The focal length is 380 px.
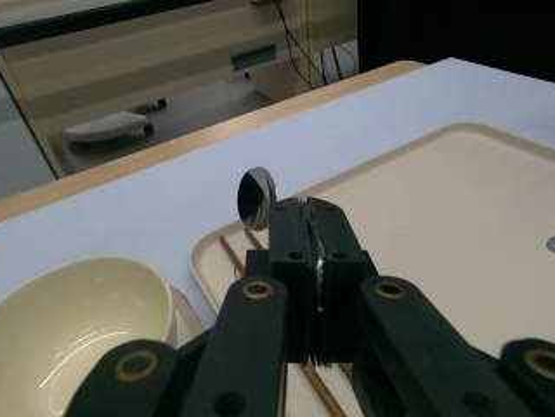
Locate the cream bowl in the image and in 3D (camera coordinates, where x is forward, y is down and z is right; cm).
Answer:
(54, 339), at (24.3, 8.7, -14.8)

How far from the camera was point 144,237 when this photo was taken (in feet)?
1.20

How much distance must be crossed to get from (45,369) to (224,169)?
10.87 inches

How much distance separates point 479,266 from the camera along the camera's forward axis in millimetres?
300

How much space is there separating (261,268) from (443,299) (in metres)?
0.23

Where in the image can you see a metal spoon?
[255,195]

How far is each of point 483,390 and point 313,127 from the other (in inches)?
19.08

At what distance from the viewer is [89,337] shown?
256mm

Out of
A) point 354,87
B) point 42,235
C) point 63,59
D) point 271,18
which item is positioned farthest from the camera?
point 271,18

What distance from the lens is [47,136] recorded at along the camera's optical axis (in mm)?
1313

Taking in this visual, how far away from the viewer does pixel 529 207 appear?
0.35 metres

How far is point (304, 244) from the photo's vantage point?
88 millimetres

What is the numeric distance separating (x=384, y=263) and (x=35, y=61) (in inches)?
52.70

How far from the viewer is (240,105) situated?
2080 millimetres

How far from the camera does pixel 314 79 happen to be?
1.77 metres

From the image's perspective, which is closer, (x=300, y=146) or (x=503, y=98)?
(x=300, y=146)

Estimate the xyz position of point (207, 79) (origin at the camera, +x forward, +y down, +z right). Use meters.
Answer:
(1.524, -0.527, -0.288)

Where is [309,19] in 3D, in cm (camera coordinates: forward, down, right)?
(158.5, -79.3, 13.4)

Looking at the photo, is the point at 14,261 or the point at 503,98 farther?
the point at 503,98
